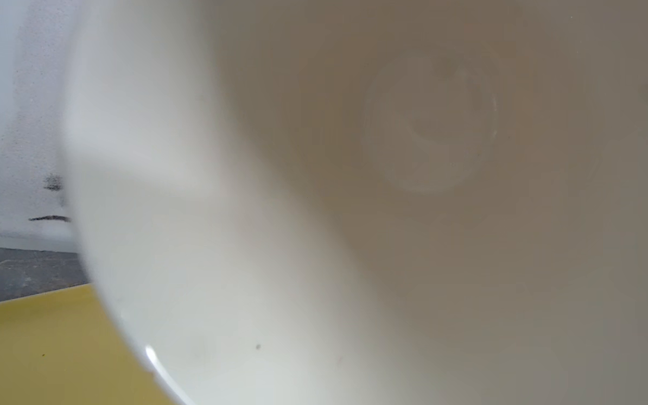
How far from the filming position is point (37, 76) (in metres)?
0.40

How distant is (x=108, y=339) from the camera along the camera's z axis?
37.6cm

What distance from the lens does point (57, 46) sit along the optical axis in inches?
15.58

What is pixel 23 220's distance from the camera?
0.46 metres

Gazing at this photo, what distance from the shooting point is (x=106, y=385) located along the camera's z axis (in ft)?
1.12
